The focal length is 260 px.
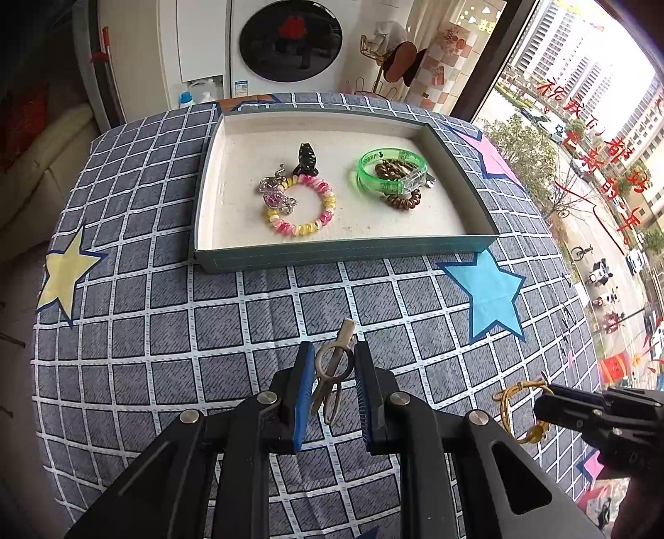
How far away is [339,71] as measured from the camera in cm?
101.5

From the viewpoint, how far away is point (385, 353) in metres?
0.195

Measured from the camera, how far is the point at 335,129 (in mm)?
305

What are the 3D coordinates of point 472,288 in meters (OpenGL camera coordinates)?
(0.142, -0.005, -0.238)

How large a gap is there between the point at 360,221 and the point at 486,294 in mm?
154

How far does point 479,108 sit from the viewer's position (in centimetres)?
88.1

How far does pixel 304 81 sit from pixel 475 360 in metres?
1.441

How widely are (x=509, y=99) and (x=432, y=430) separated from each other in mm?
5123

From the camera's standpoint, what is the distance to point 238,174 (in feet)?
0.802

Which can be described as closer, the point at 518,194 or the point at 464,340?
the point at 464,340

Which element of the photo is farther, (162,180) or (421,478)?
(162,180)

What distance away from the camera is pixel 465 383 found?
19.4 cm

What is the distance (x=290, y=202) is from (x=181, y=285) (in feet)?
0.396

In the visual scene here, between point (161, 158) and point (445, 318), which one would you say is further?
point (161, 158)

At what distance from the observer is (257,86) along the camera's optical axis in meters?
1.004

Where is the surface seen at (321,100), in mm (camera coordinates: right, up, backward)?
(-23, 302, -343)

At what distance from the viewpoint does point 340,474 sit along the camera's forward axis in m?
0.149

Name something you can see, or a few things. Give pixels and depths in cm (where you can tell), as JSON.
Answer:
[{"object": "checked tablecloth", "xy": [166, 332], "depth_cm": 16.9}, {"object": "large window", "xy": [581, 125]}, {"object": "white washing machine", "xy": [291, 42]}]
